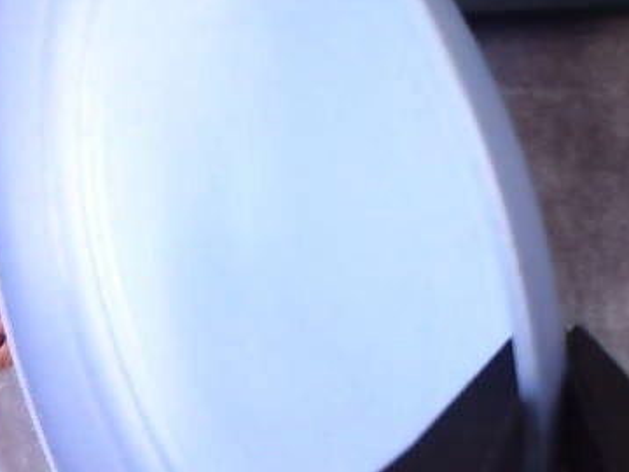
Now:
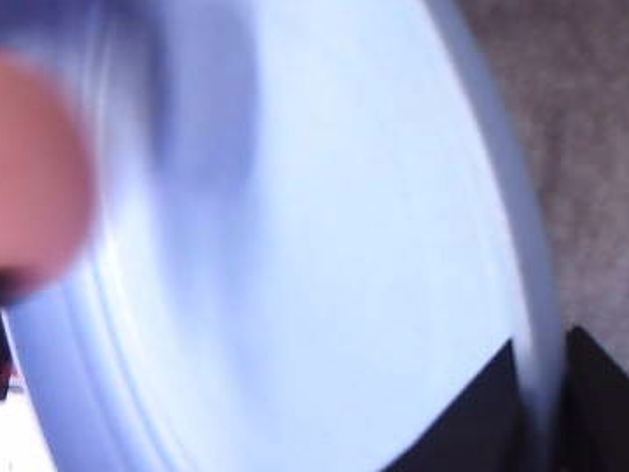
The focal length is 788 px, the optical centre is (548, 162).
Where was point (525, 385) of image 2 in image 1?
on the gripper
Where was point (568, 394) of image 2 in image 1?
on the gripper
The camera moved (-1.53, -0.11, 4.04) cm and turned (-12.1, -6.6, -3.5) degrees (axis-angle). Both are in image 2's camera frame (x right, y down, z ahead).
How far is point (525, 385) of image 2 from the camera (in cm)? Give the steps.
Same point in image 1: it moves with the camera, so can't triangulate
Depth ≈ 9.8 cm
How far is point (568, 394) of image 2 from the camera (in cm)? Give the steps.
Same point in image 1: it moves with the camera, so can't triangulate
Depth ≈ 10.1 cm
